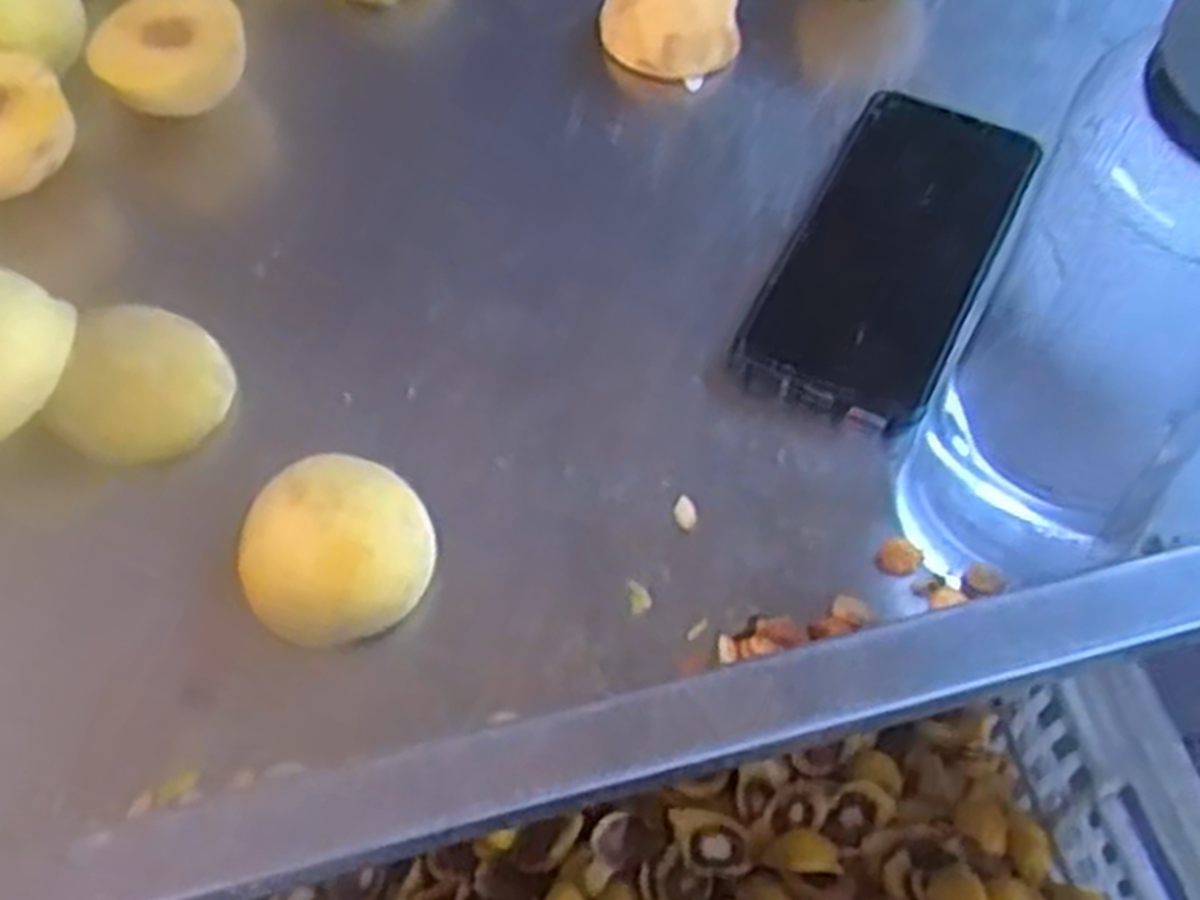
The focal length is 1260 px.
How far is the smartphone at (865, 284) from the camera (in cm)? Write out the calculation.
Opposite edges: (952, 109), (812, 410)
Real span across the line of sight ≈ 13.2 cm
Apparent span = sqrt((952 - 812)^2 + (410 - 109)^2) = 332 px
Depth = focal length * real span / apparent span = 1260 * 13.2 / 332 = 50.1 cm
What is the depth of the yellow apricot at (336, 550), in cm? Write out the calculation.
Opposite edges: (237, 550), (437, 550)
Real span across the line of sight ≈ 6.9 cm
Apparent span = 437 - 237 = 200 px
Depth = focal length * real span / apparent span = 1260 * 6.9 / 200 = 43.5 cm
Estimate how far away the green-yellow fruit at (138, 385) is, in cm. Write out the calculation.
Opposite edges: (45, 404), (232, 402)
Real span across the line of sight ≈ 6.9 cm
Apparent span = sqrt((232 - 45)^2 + (404 - 402)^2) = 187 px
Depth = focal length * real span / apparent span = 1260 * 6.9 / 187 = 46.5 cm
